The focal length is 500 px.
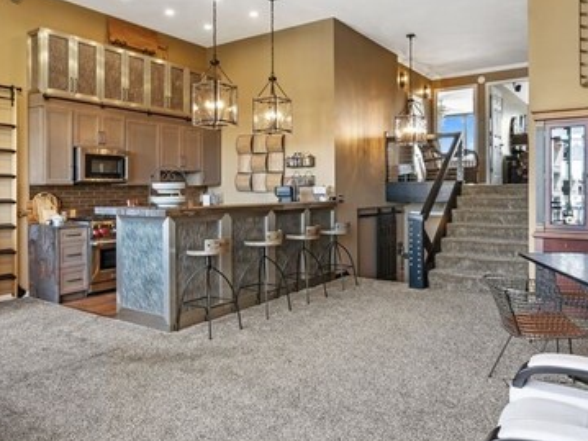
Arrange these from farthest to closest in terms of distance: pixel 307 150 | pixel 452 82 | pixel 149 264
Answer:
pixel 452 82 → pixel 307 150 → pixel 149 264

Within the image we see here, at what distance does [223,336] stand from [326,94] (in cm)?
402

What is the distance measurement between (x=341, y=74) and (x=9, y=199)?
15.4ft

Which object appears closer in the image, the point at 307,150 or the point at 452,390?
the point at 452,390

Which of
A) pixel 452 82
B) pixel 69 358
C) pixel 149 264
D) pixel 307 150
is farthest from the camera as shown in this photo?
pixel 452 82

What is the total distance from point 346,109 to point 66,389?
5424 mm

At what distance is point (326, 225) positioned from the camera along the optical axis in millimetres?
6907

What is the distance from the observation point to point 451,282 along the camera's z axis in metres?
6.45

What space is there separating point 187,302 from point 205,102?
2.17m

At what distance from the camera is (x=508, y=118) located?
37.6 ft

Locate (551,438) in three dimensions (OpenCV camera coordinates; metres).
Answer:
(0.68, 0.58, 1.40)

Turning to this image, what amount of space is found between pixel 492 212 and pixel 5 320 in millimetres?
6444

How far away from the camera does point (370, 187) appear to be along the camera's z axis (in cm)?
816

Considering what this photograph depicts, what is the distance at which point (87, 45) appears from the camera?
6126 mm

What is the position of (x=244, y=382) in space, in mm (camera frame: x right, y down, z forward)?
(-334, 1069, 3375)

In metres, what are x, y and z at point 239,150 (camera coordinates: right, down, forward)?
(-0.88, -1.15, 7.91)

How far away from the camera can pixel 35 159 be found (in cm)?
581

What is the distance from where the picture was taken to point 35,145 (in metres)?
5.80

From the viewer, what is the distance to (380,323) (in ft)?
16.0

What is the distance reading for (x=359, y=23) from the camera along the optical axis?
7.20m

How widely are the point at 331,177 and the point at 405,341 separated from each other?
3298 millimetres

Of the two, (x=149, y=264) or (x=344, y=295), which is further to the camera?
(x=344, y=295)

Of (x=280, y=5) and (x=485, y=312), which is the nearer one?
(x=485, y=312)
